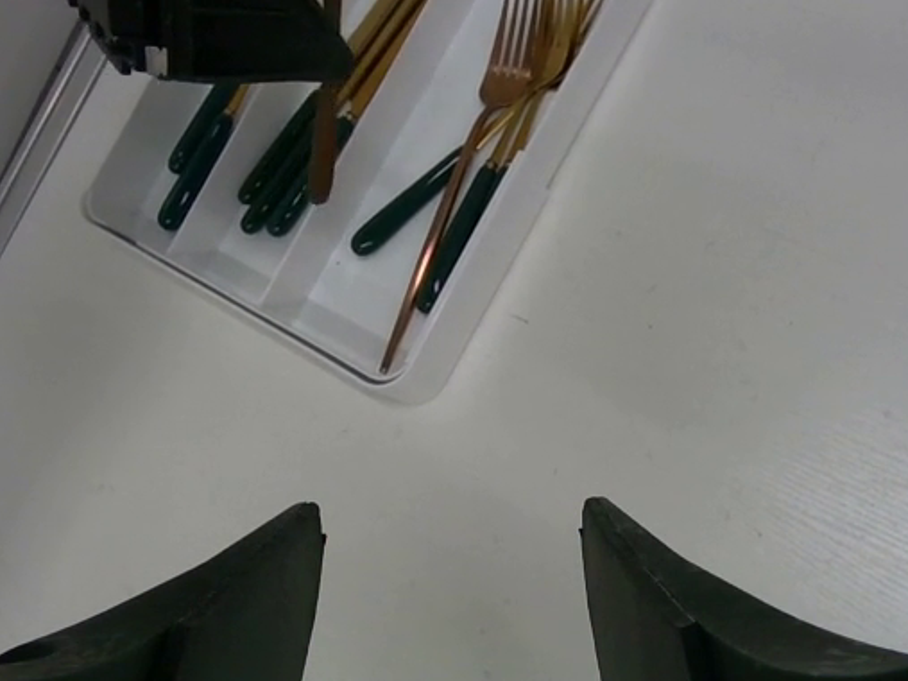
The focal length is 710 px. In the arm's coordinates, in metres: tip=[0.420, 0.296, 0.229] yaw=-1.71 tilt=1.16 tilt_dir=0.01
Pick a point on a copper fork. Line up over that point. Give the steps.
Copper fork: pixel (522, 34)
Where the gripper would land: (610, 568)
Error right in the picture ≈ -0.025 m
Error up in the picture ≈ 0.283 m
Picture right, in the arm's axes = (cos(yaw), sin(yaw)) = (cos(-1.71), sin(-1.71)) = (-0.139, -0.990)
Picture up, in the arm's axes = (-sin(yaw), cos(yaw)) = (0.990, -0.139)
Move = error right * picture right + error up * picture up = -0.025 * (-0.139, -0.990) + 0.283 * (0.990, -0.139) = (0.284, -0.015) m
Goal = tip + move = (0.420, 0.296) + (0.284, -0.015) = (0.704, 0.281) m
Length of the move = sqrt(0.284^2 + (-0.015)^2) = 0.284 m
Lined up before moving (within 0.02 m)? 0.284 >= 0.02, so no
